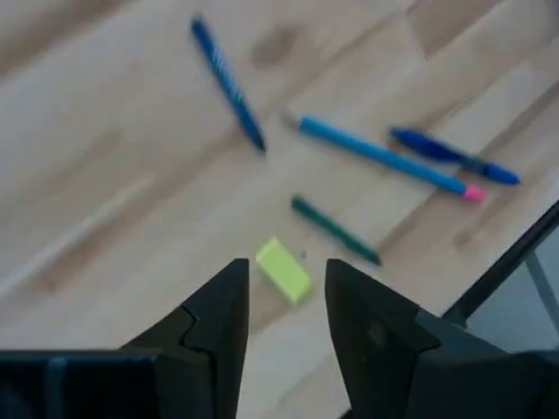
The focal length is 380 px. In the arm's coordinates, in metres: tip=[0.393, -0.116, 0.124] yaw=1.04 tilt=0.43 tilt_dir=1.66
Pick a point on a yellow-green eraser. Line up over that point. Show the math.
Yellow-green eraser: at (283, 268)
Where the gripper would land: (200, 222)
Gap right in the image: about 0.057 m
Gap up in the image: about -0.035 m
Image right, in the arm's axes = (cos(yaw), sin(yaw)) = (cos(1.04), sin(1.04)) = (0.506, 0.862)
Image up, in the arm's axes = (-sin(yaw), cos(yaw)) = (-0.862, 0.506)
Move = gap right * image right + gap up * image up = 0.057 * (0.506, 0.862) + (-0.035) * (-0.862, 0.506) = (0.059, 0.031) m
New position = tip + move = (0.393, -0.116) + (0.059, 0.031) = (0.452, -0.085) m
Length of the move = sqrt(0.059^2 + 0.031^2) = 0.067 m
Lined up already (within 0.02 m)? 0.067 >= 0.02, so no
